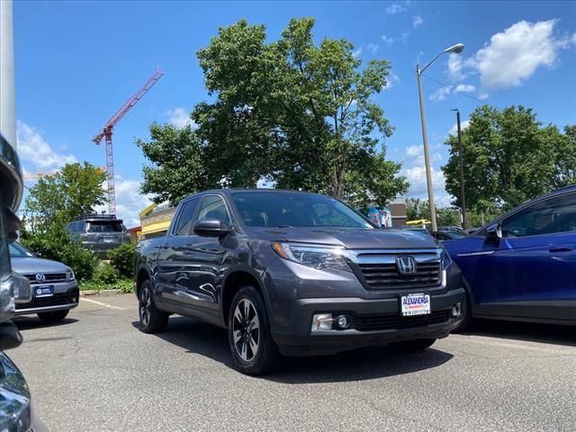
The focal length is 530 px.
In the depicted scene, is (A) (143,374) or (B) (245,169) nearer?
(A) (143,374)

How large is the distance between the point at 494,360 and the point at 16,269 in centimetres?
697

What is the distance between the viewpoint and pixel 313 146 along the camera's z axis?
22.7 m

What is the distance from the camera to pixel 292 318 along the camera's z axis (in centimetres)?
425

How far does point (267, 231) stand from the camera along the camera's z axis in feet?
16.0

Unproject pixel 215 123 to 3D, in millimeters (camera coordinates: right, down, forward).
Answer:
(-3048, -3881, 22328)

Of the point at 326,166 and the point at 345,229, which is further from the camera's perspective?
the point at 326,166

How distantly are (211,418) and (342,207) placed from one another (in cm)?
319

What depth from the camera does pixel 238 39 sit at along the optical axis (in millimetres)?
20922

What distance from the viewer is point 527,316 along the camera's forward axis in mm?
5875

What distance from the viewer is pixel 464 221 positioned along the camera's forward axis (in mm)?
36000

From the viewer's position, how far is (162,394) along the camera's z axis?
4359mm

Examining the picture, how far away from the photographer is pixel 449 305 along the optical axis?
4.80 meters

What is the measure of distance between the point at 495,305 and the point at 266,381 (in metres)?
3.07

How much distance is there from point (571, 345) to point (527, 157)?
115 feet

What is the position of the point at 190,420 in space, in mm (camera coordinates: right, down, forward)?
(-683, 1433, 3715)

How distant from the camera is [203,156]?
23031 mm

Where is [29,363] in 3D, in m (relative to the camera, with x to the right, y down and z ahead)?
(-2.83, 1.61, 5.81)

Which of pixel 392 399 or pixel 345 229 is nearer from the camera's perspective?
pixel 392 399

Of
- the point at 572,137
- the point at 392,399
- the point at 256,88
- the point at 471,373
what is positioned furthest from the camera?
the point at 572,137

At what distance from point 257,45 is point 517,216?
54.9 ft

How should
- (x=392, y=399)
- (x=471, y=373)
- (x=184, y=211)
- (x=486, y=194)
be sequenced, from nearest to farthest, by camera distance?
(x=392, y=399), (x=471, y=373), (x=184, y=211), (x=486, y=194)

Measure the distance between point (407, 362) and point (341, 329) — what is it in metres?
1.25
